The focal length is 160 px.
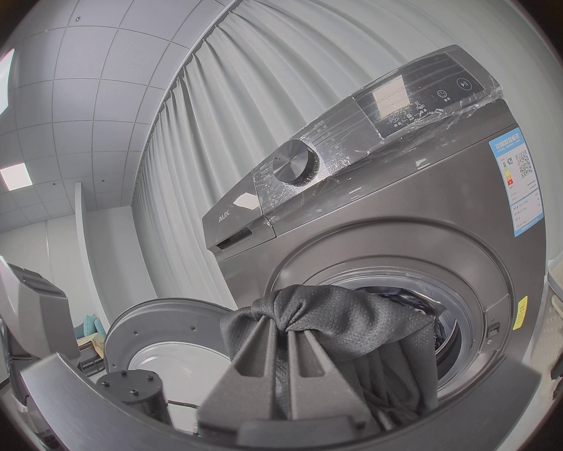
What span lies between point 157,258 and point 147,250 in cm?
80.1

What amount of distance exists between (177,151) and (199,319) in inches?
67.39

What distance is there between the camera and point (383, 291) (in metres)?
0.18

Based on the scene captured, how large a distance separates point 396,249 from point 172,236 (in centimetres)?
208.1

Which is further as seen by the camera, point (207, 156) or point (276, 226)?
point (207, 156)

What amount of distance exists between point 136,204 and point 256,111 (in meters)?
3.65

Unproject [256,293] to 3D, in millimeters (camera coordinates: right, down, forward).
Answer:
(-51, 139, 318)

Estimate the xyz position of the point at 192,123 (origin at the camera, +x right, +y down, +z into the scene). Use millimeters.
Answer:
(-801, -926, 1211)

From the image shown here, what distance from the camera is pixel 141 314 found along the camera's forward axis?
22.5 centimetres

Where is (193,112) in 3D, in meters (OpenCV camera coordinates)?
(-0.810, -1.047, 1.202)

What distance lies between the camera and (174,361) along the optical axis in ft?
0.73

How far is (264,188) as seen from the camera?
0.25 meters

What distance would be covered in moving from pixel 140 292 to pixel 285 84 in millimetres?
4064

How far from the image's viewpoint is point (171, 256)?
1.83m

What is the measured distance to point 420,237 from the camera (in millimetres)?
153

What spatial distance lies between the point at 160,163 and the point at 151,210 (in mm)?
850

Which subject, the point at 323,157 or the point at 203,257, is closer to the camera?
the point at 323,157

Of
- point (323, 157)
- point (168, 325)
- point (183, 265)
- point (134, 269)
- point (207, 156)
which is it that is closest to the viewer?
point (323, 157)

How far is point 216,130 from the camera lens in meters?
1.05

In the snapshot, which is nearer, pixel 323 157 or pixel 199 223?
pixel 323 157

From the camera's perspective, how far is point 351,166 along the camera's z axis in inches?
6.68

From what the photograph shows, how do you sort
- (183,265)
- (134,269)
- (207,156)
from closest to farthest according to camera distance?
(207,156) → (183,265) → (134,269)

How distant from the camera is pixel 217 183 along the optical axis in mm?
1090
